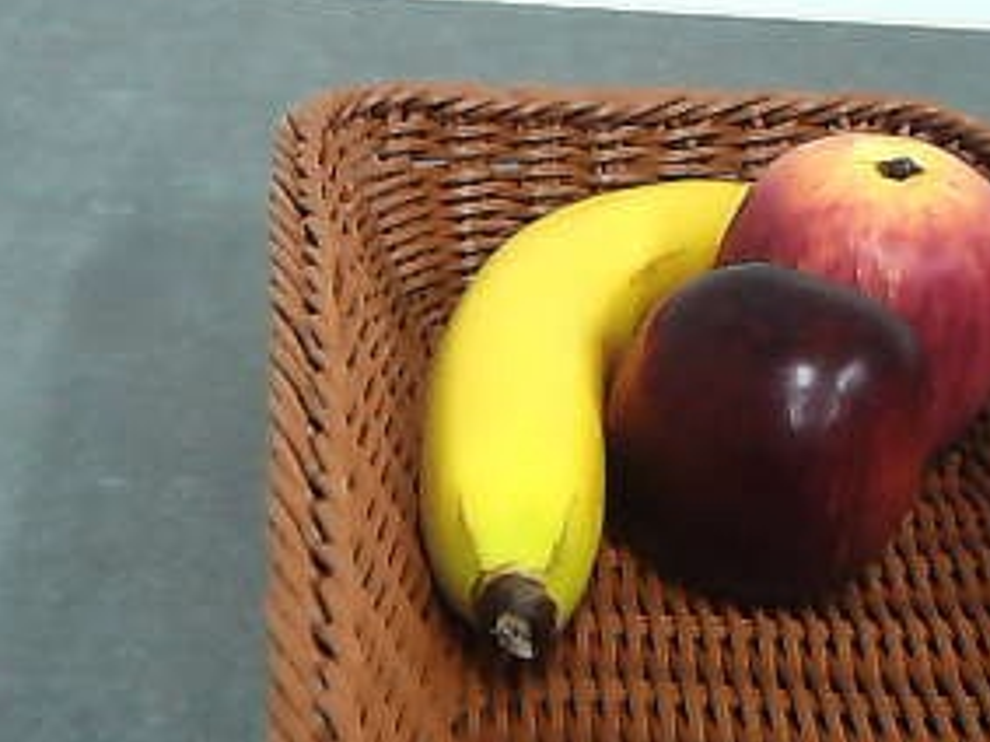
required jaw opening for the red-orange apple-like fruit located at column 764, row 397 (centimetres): 6
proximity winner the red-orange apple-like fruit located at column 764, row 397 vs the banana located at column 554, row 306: red-orange apple-like fruit
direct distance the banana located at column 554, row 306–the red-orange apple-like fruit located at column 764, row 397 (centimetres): 6
